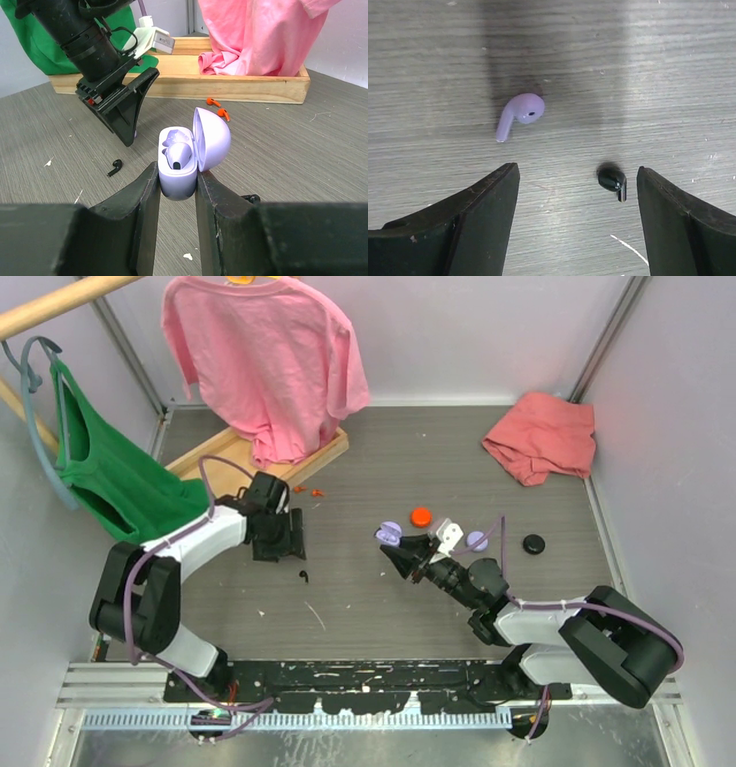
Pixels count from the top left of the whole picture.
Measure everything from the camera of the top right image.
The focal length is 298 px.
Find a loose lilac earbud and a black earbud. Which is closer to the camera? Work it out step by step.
Loose lilac earbud: pixel (520, 114), depth ≈ 15.3 cm
Black earbud: pixel (612, 179), depth ≈ 18.4 cm
Compare the depths: 15.3 < 18.4
Closer to the camera: loose lilac earbud
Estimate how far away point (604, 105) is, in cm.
16.3
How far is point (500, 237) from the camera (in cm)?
11.6
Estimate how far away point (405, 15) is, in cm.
12.1
